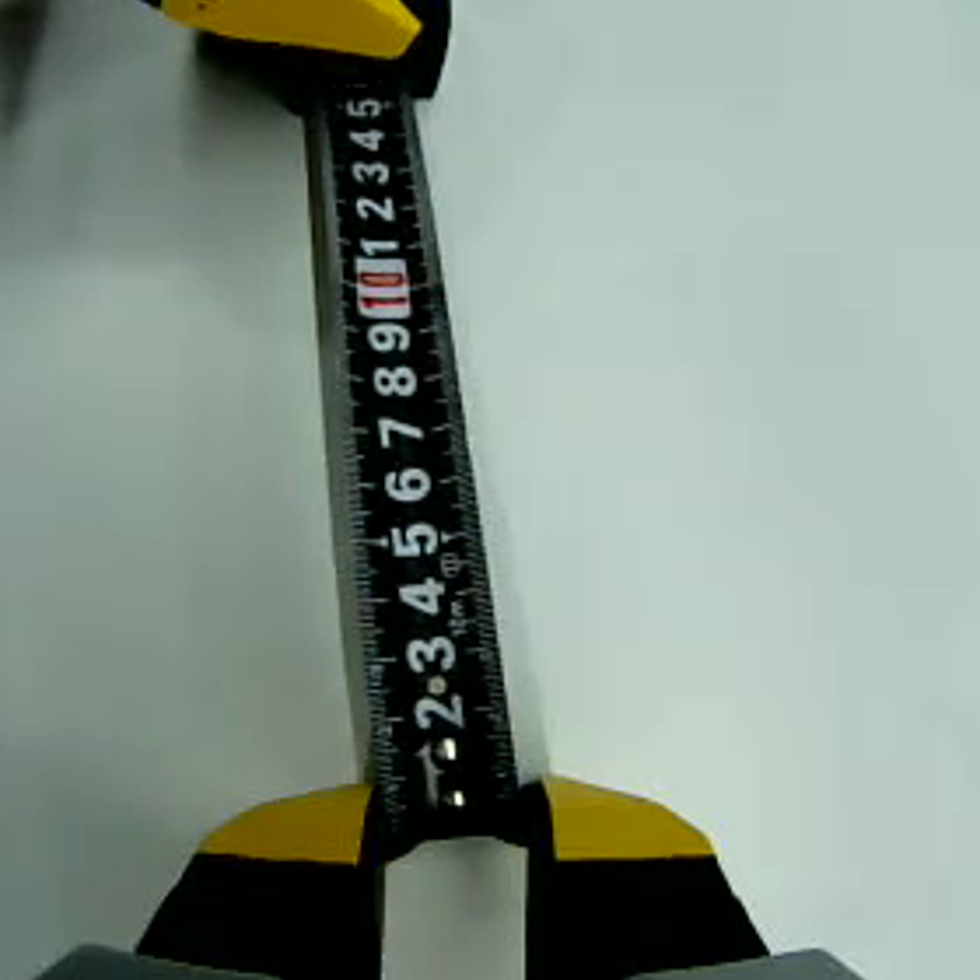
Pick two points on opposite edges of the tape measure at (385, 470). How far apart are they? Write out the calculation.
Actual size ~ 2.2 cm
Endpoints: (338, 478), (466, 459)
Size in pixels = sqrt((466 - 338)**2 + (478 - 459)**2) = 129 px
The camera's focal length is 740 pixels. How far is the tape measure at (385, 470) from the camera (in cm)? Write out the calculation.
Depth = focal length * actual size / size in pixels = 740 * 2.2 / 129 = 12.6 cm
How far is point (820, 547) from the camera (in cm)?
14.2
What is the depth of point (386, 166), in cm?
14.9
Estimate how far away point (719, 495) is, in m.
0.14
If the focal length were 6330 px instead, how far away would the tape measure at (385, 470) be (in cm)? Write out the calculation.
Depth = focal length * actual size / size in pixels = 6330 * 2.2 / 129 = 108.0 cm
